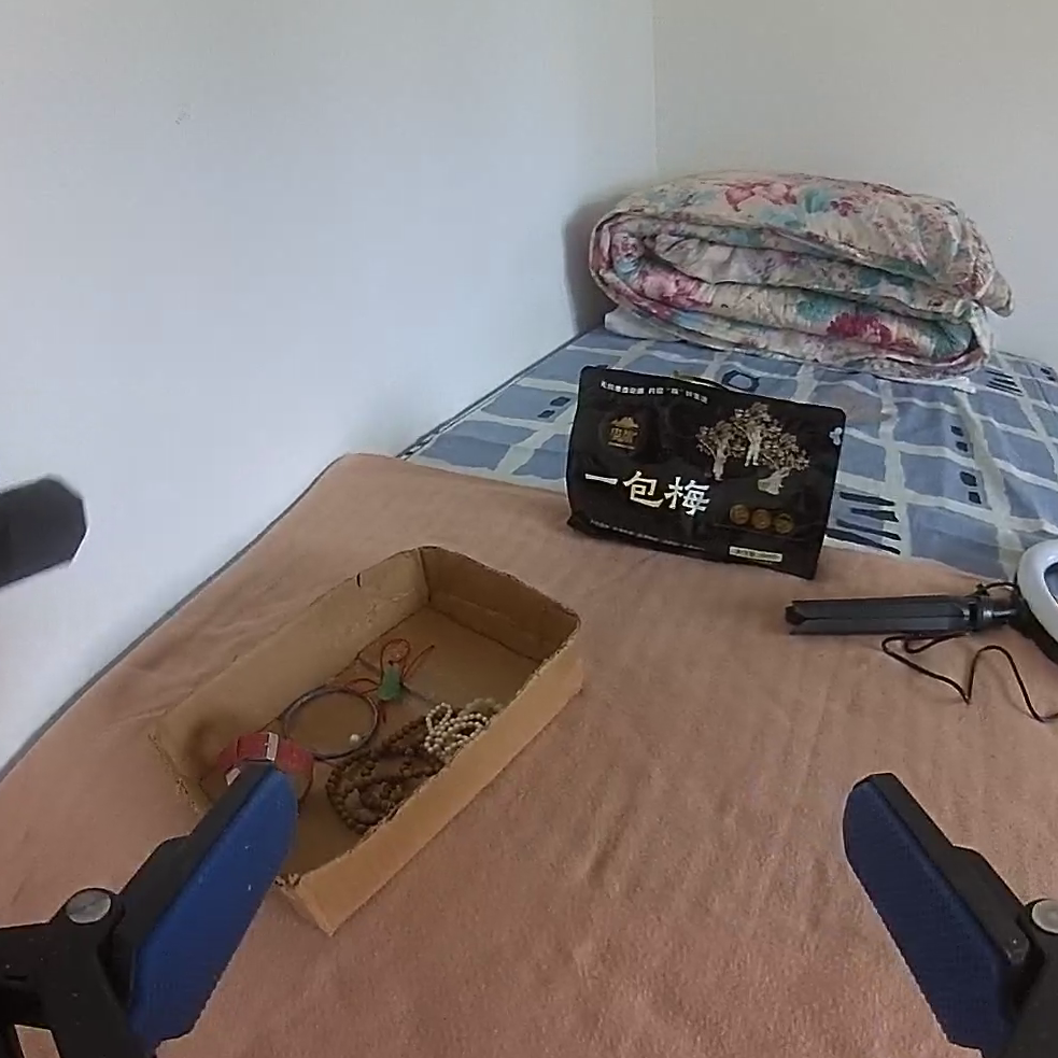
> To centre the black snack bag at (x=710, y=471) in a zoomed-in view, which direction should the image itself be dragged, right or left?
left
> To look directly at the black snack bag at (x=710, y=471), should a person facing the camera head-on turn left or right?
left
